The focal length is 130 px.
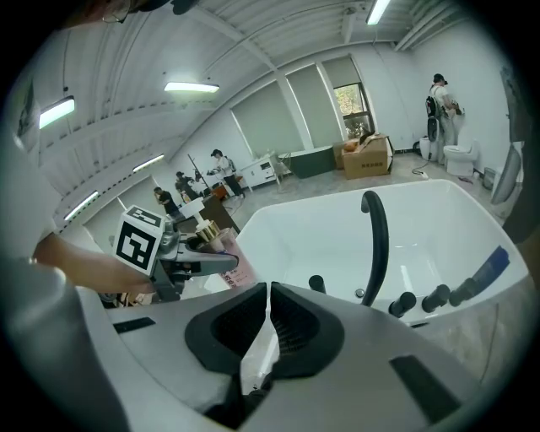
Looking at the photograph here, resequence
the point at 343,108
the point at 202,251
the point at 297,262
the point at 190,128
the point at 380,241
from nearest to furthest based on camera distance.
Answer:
1. the point at 380,241
2. the point at 202,251
3. the point at 297,262
4. the point at 343,108
5. the point at 190,128

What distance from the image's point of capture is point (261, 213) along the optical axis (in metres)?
1.073

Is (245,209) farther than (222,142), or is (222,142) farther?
(222,142)

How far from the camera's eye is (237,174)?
13.415 feet

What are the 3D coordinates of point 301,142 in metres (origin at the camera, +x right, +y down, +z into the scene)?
(0.872, -2.089, 3.221)

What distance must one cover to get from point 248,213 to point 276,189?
1005 mm

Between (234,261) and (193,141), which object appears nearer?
(234,261)

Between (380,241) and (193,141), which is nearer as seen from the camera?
(380,241)

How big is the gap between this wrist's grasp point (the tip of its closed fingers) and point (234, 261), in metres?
0.104

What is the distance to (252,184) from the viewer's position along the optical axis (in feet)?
12.290

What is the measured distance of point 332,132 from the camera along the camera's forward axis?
282.3 cm

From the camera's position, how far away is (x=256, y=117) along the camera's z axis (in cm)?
307.1

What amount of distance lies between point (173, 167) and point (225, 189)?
116.17 inches

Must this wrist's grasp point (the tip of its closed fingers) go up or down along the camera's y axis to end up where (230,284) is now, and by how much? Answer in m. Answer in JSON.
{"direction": "down", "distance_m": 0.079}

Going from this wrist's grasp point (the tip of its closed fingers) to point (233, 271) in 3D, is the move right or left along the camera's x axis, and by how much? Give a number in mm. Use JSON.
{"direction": "left", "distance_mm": 61}

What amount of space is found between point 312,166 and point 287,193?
925 mm

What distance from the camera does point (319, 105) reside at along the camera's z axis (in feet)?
8.247

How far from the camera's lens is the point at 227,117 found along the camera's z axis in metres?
3.161

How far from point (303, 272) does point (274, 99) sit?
3958mm

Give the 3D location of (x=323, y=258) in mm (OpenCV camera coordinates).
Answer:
(452, 358, 1010)

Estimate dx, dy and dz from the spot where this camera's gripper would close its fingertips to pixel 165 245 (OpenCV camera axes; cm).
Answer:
(-14.8, -1.1, 4.8)

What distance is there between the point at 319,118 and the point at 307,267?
356.2 cm

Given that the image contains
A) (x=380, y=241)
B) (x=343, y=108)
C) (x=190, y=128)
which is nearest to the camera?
(x=380, y=241)

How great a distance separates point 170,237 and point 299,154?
10.055ft

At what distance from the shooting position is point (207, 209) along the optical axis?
1651 mm

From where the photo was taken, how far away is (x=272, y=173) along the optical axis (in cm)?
337.7

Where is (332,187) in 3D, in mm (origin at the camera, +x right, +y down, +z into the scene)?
(1121, -527, 2159)
